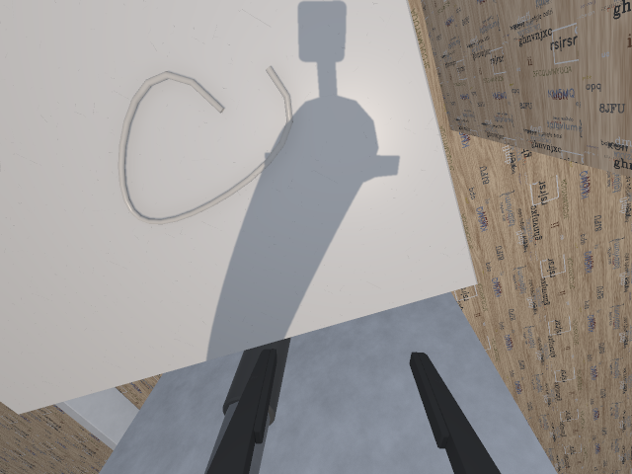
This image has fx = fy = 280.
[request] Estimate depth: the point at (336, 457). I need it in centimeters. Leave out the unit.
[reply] 46.5
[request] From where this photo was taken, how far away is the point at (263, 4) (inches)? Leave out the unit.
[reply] 9.3
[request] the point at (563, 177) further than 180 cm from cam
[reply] Nope
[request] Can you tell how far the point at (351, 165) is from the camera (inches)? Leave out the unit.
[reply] 11.4
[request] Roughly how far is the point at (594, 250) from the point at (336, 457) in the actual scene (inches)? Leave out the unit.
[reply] 58.2
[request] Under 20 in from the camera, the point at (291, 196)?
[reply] Yep
